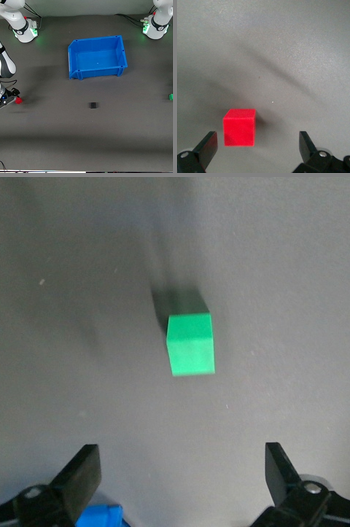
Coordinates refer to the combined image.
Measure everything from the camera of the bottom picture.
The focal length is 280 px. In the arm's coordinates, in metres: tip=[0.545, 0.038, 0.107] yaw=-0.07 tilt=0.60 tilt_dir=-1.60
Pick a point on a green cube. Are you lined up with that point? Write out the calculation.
Green cube: at (190, 345)
Where the gripper would land if lowered vertically: (184, 367)
Offset right in the image ≈ 0.005 m
Offset up in the image ≈ 0.022 m
Image right, in the arm's axes = (cos(yaw), sin(yaw)) = (cos(-0.07), sin(-0.07)) = (0.998, -0.070)
Image up, in the arm's axes = (-sin(yaw), cos(yaw)) = (0.070, 0.998)
Move = offset right * image right + offset up * image up = 0.005 * (0.998, -0.070) + 0.022 * (0.070, 0.998) = (0.007, 0.022) m
New position = tip + move = (0.545, 0.038) + (0.007, 0.022) = (0.552, 0.060) m
Length of the move = sqrt(0.007^2 + 0.022^2) = 0.023 m
Lined up (within 0.02 m)? 0.023 >= 0.02, so no
